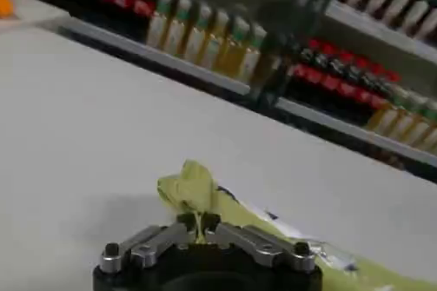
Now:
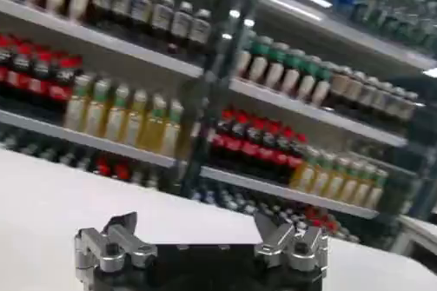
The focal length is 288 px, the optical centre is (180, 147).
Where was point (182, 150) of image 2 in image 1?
[259, 78]
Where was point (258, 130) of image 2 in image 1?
[343, 64]
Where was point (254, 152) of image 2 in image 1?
[335, 87]
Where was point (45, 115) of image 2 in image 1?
[129, 32]
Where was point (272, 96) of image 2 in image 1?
[369, 25]
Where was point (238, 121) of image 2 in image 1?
[323, 51]
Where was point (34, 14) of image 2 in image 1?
out of view
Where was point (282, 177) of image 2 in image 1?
[360, 117]
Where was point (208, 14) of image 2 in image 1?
out of view
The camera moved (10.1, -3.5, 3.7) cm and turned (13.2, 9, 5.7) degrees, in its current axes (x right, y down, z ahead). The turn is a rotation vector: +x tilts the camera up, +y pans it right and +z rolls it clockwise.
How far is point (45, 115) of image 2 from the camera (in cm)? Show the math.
Same point in image 1: (129, 32)
Lens distortion: small
Corrected for the turn = (129, 32) rotated by (-13.2, -9, -5.7) degrees = (77, 108)
Disparity in x = 77 - 45 = 32 px
Pixels from centre = 77 - 180 = -103 px
Depth = (focal length * move right - pixels from centre * move ahead) / disparity = (288 * 10.1 - (-103) * 3.7) / 32 = (2908.8 - (-381.1)) / 32 = 3289.9 / 32 = 102.8 cm
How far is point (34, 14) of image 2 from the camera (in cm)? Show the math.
Same point in image 1: out of view, so can't triangulate
Estimated depth ≈ 94.7 cm
